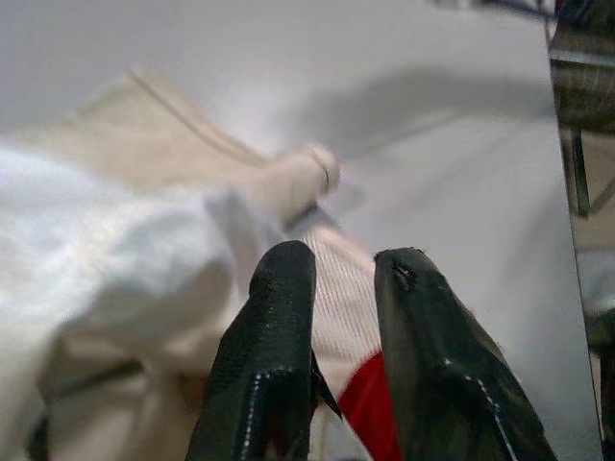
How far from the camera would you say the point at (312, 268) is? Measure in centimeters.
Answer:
8.8
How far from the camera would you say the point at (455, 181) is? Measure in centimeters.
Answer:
26.9
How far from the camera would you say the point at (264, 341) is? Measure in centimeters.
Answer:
6.2
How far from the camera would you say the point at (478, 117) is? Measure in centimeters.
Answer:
31.3
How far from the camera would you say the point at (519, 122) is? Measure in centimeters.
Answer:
31.2
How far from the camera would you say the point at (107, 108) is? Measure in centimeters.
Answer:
31.5
